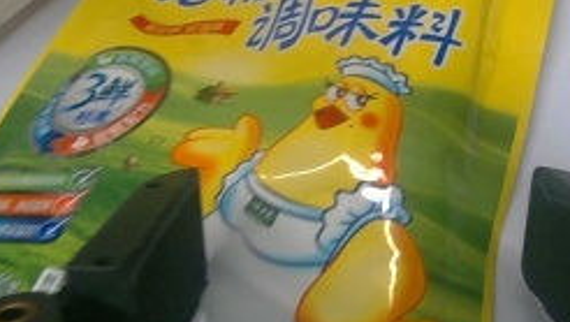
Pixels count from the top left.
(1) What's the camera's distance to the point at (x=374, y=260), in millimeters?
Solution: 96mm.
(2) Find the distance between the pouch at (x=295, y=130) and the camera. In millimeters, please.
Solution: 117mm.
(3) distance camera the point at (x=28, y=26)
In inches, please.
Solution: 8.0in.
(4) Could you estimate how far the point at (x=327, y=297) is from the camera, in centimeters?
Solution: 9.4cm.
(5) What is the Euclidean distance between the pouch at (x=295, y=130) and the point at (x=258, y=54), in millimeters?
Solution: 30mm.
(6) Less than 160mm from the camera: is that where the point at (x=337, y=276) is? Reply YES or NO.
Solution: YES.
